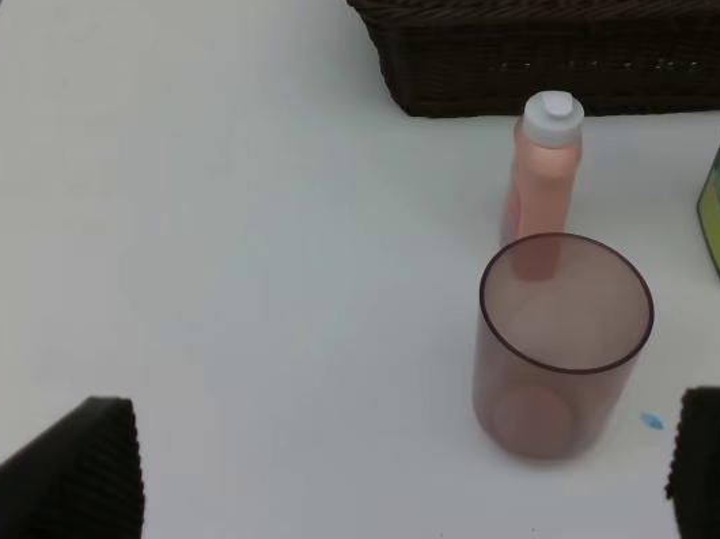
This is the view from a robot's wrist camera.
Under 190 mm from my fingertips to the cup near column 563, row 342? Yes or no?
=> no
